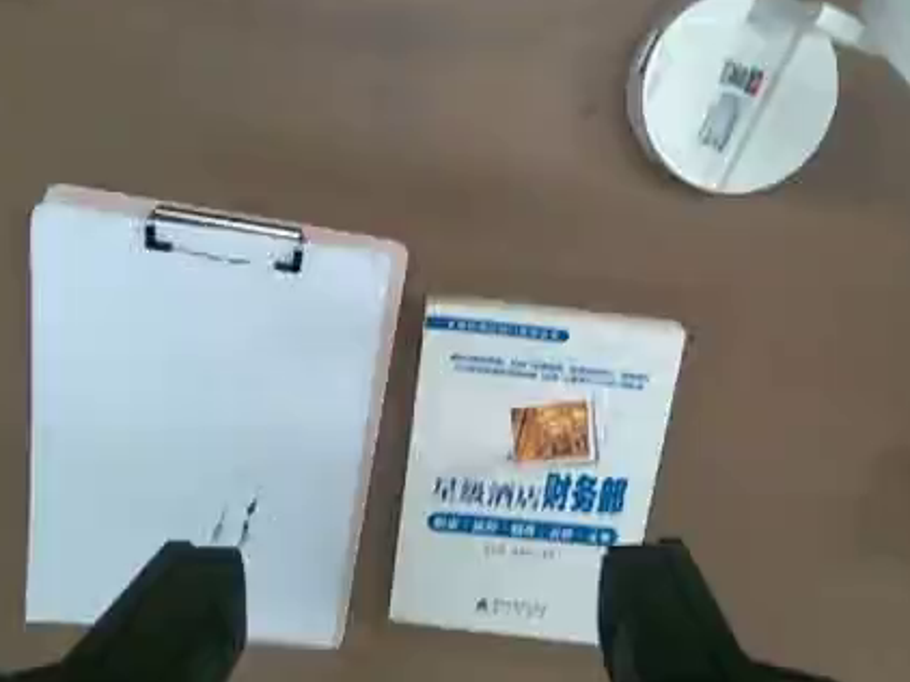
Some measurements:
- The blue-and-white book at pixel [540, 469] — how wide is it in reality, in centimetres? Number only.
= 17.0
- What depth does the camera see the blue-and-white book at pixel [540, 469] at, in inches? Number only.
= 22.2
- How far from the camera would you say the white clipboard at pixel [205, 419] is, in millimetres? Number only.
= 545
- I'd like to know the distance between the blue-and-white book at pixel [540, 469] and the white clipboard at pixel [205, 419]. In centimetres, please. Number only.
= 22.4
